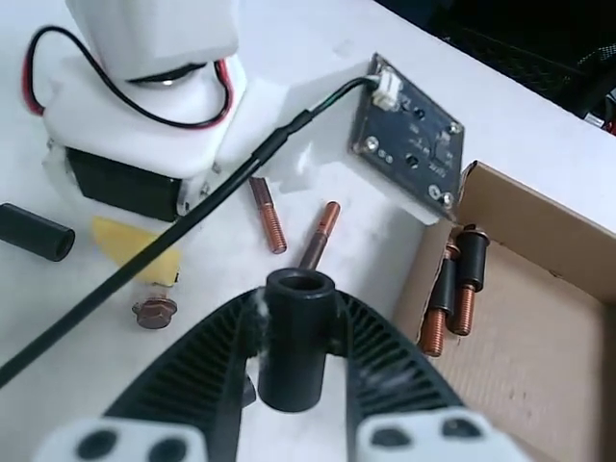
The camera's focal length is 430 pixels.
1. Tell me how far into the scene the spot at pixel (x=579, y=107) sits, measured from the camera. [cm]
64.4 centimeters.
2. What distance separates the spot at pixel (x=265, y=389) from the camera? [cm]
12.7 centimeters.
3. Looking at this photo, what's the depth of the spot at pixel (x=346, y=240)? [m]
0.274 meters.
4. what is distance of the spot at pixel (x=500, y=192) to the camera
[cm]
27.5 centimeters.
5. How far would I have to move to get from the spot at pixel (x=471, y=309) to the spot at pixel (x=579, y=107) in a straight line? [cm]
53.9 centimeters.
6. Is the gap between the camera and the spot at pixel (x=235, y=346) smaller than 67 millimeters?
No.
